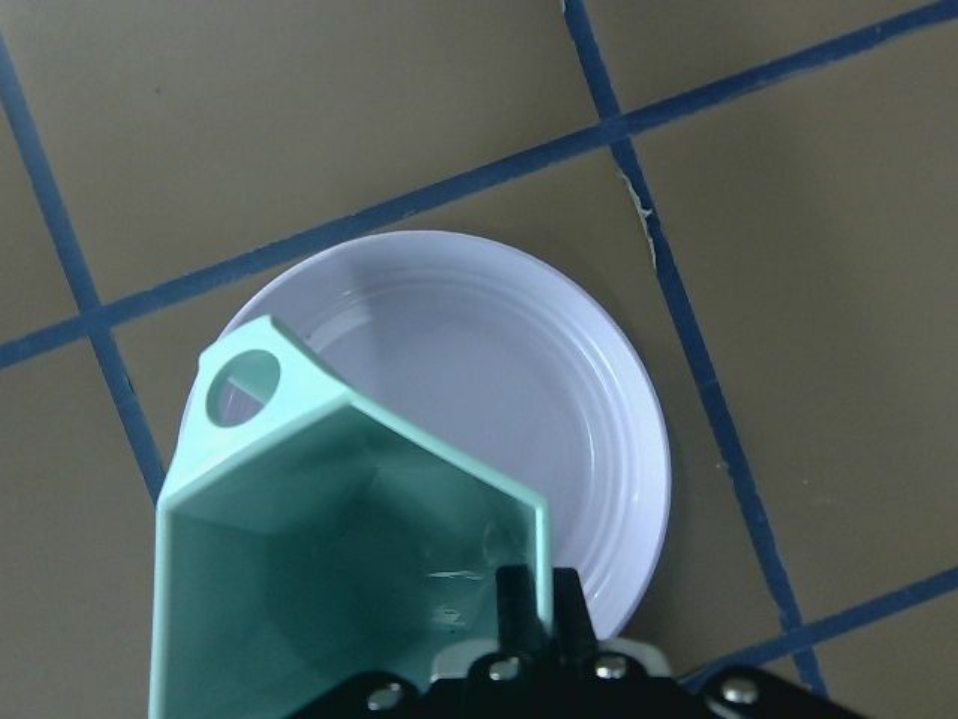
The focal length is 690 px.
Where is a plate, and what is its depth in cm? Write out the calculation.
Position in the image: (457, 330)
Edge pixels: (328, 250), (665, 523)
Apparent size = sqrt((665 - 328)^2 + (523 - 250)^2) = 434 px
Real size: about 17.4 cm
Distance = focal length * real size / apparent size = 690 * 17.4 / 434 = 27.7 cm
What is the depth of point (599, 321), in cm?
28.5
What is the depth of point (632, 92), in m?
0.302
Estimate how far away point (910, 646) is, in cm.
31.3
